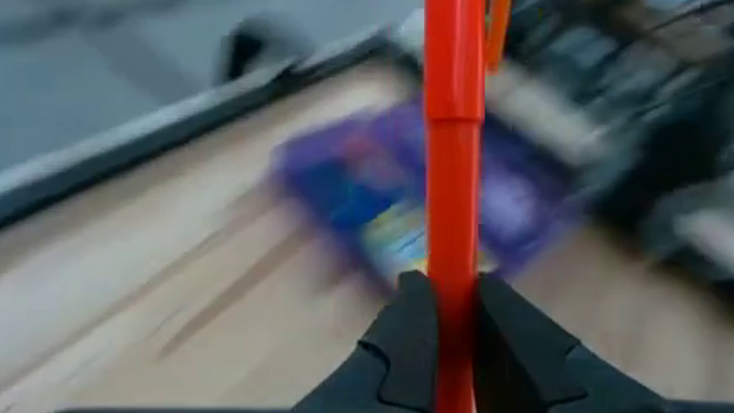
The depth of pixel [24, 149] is 1.524 metres.
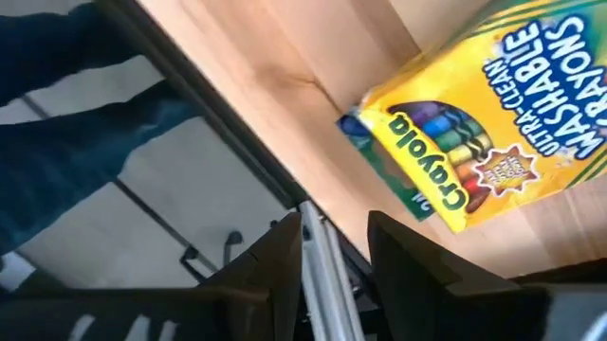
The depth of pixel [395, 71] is 0.135 metres.
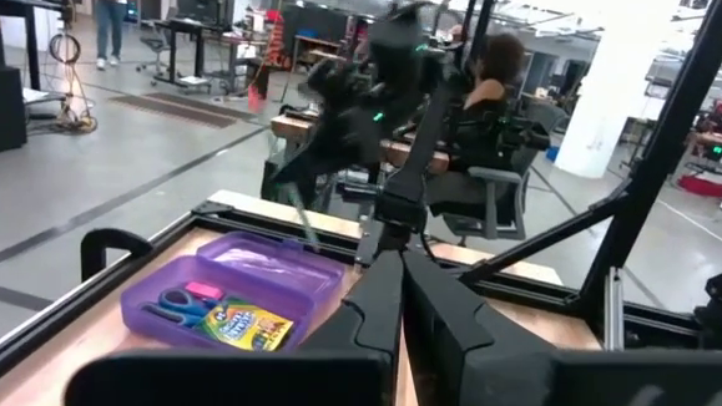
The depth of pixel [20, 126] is 3.031 metres.
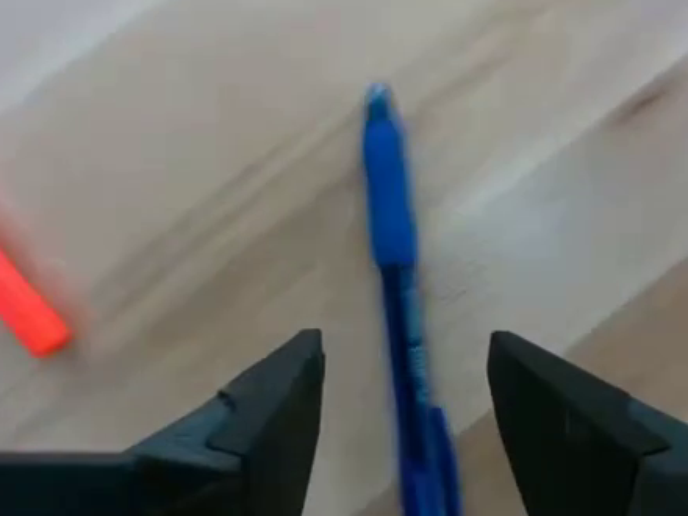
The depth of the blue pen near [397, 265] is 0.128 metres.
